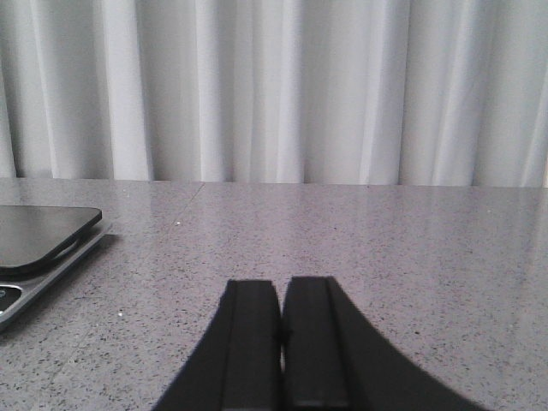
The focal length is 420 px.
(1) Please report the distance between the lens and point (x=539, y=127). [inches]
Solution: 27.5 inches
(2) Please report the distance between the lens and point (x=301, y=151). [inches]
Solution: 28.4 inches
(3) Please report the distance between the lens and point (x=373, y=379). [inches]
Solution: 2.6 inches
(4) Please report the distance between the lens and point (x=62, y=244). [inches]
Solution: 14.8 inches
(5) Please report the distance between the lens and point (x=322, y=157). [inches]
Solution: 29.0 inches
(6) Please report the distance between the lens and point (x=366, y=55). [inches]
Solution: 26.8 inches
